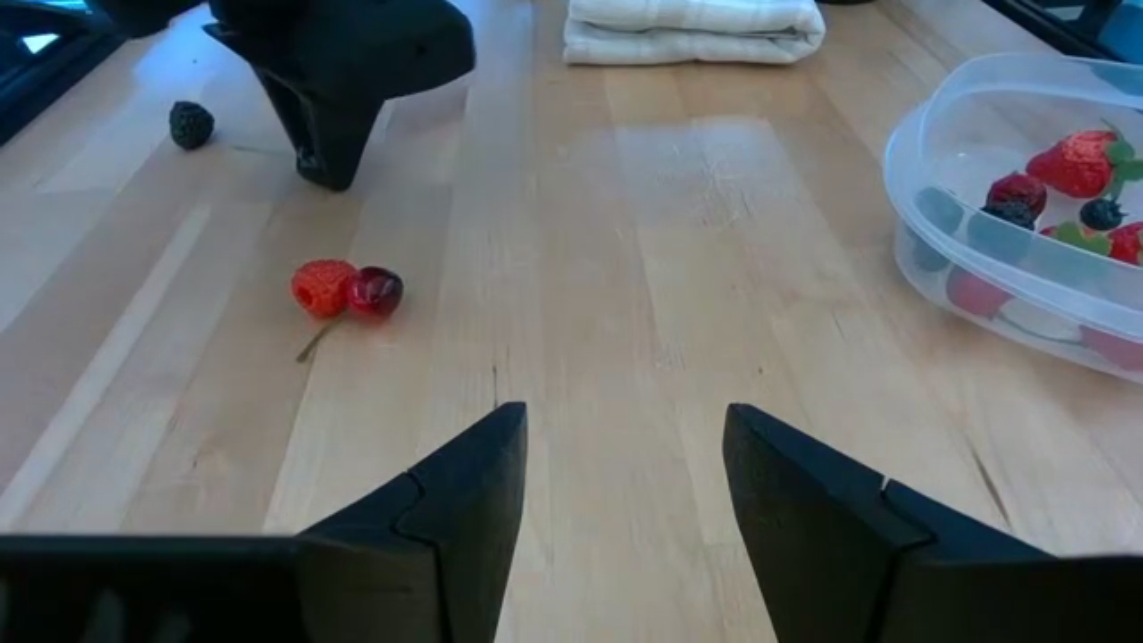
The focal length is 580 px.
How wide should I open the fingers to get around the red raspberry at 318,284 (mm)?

23 mm.

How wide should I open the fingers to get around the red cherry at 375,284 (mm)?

20 mm.

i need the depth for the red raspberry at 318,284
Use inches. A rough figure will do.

9 in.

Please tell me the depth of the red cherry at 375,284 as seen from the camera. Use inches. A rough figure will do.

9 in.

